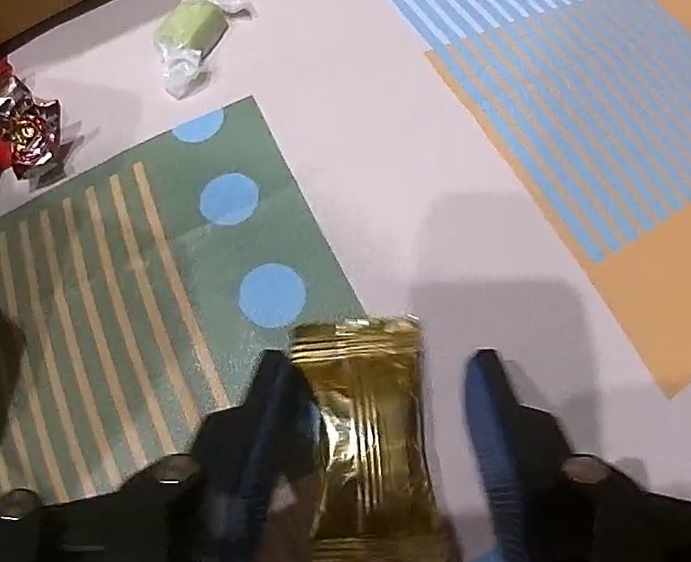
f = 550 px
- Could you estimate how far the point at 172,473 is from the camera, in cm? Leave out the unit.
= 8.3
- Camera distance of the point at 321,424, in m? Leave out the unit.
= 0.119
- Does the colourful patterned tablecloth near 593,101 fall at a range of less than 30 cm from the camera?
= Yep.
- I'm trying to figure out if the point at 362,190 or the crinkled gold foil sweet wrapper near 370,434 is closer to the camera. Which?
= crinkled gold foil sweet wrapper near 370,434
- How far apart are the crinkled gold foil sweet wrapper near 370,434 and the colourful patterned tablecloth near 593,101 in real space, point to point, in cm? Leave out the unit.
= 12.2
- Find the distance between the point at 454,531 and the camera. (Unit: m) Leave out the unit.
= 0.115
